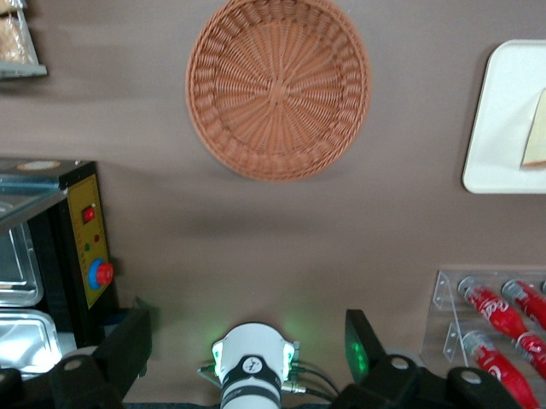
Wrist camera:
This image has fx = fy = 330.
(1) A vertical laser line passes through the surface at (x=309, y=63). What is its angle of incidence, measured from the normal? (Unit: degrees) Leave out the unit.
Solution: 1
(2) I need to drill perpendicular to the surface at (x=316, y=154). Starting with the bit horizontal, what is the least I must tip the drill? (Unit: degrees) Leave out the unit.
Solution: 40
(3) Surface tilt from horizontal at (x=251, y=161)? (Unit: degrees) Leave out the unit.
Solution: 49
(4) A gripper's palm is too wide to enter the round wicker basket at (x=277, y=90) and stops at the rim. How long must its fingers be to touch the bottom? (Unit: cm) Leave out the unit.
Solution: 4.4
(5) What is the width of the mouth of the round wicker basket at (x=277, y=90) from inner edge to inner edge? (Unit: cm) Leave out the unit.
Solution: 27.8
